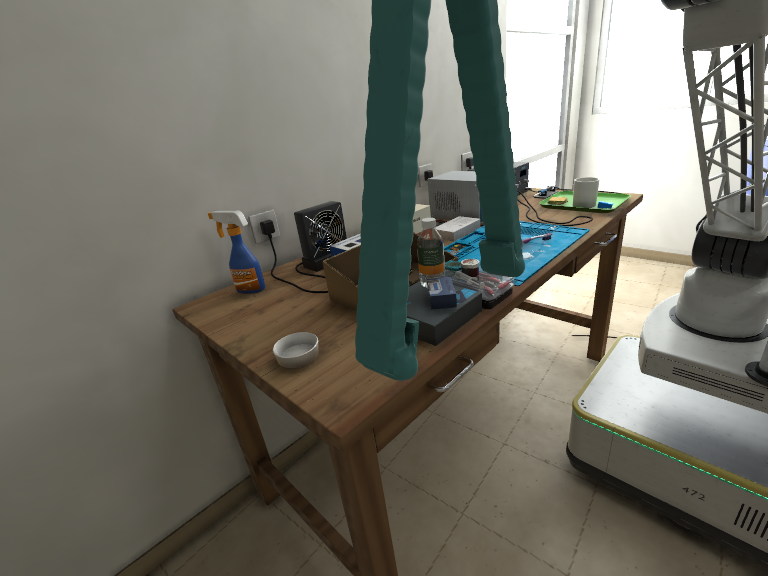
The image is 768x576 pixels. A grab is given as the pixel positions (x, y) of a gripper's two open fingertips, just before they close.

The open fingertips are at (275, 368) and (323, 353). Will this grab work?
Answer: Yes

